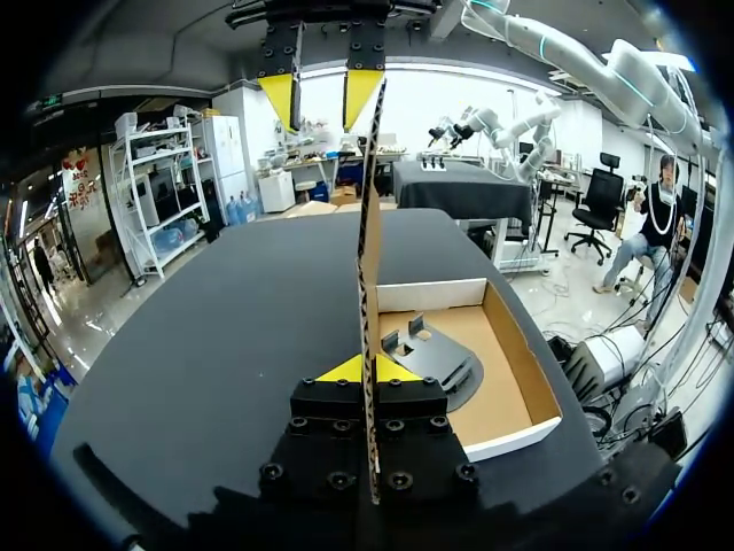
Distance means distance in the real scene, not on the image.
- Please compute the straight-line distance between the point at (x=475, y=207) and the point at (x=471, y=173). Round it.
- Close to 0.3 meters.
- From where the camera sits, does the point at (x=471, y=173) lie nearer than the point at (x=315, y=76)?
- yes
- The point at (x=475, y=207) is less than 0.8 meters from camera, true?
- no
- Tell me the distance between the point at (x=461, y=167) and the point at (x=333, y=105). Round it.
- Around 3.7 meters, point to point.
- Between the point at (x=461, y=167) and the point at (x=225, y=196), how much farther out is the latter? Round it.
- 1.7 meters, approximately.
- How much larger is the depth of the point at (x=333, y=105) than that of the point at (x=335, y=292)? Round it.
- Something like 3.6 meters.
